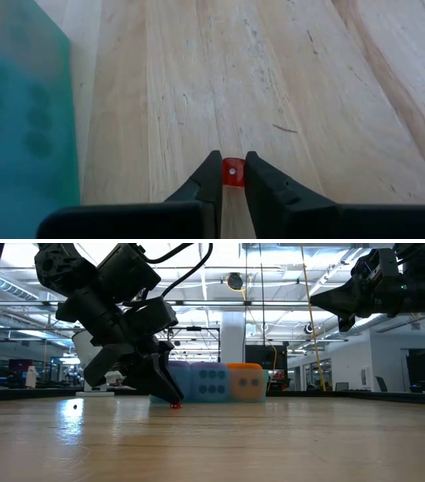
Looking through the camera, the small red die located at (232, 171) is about 9.5 centimetres away.
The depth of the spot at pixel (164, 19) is 13.2 centimetres.
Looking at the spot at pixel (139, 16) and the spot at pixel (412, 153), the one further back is the spot at pixel (139, 16).
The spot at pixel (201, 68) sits 11.7 centimetres from the camera.
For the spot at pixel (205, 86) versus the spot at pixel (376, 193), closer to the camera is the spot at pixel (376, 193).
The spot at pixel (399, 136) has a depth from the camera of 8.9 centimetres.
